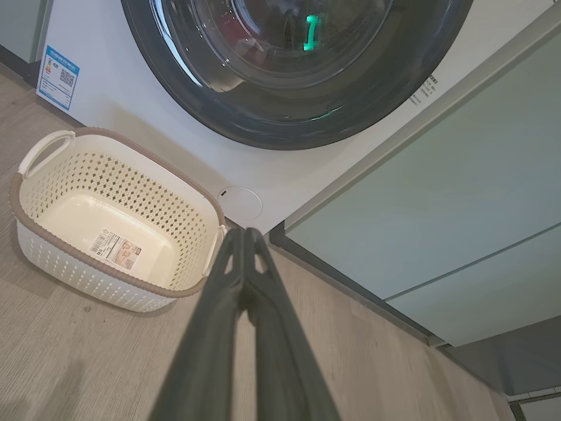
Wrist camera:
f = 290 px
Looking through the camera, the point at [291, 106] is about 19.3 in away.
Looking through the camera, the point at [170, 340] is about 19.5 in away.
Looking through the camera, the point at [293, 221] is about 28.9 in away.
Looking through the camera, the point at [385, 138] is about 21.4 in away.
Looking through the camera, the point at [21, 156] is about 19.2 in away.
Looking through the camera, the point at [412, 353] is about 40.6 in away.
